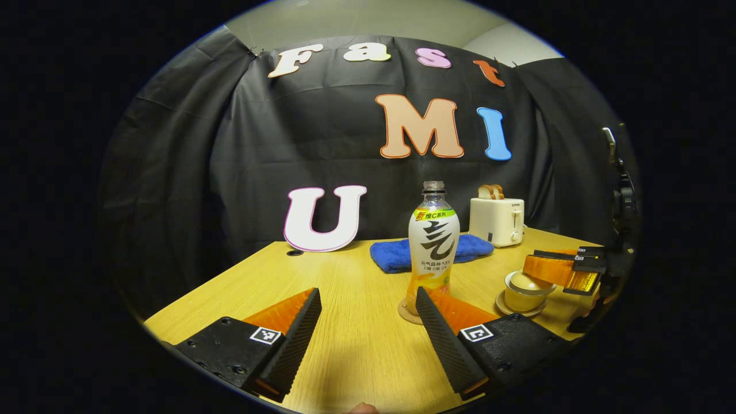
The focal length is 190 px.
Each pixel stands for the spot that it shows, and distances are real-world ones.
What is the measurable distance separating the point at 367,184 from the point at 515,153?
0.74 m

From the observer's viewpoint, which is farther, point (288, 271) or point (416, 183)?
point (416, 183)

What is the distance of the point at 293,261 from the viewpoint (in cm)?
45.1

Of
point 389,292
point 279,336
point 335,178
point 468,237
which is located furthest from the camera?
point 335,178

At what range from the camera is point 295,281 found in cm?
33.0

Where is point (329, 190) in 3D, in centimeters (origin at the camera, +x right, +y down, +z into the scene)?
(-14.9, -8.9, 67.5)

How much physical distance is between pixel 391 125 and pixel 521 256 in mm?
682

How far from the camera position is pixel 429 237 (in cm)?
17.9

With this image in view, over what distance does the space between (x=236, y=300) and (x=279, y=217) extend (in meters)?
0.46

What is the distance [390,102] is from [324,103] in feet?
0.90

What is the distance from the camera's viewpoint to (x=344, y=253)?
0.52 metres

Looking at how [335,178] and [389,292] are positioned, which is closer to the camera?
[389,292]

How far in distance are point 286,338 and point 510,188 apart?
0.94 meters

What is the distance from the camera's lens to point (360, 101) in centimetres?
63.4

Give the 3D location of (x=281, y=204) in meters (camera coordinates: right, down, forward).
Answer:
(-0.332, -0.030, 0.644)

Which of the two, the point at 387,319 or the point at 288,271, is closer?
the point at 387,319

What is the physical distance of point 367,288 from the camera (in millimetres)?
307

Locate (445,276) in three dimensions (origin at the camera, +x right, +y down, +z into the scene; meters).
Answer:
(0.090, 0.086, 0.190)

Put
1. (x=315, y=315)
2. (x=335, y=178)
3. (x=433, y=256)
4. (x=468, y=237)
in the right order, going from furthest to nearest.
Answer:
(x=335, y=178)
(x=468, y=237)
(x=433, y=256)
(x=315, y=315)

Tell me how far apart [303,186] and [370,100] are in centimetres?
48.3

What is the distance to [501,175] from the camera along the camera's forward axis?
669mm

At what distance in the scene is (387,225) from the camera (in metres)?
0.71

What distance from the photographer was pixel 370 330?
18.6 centimetres
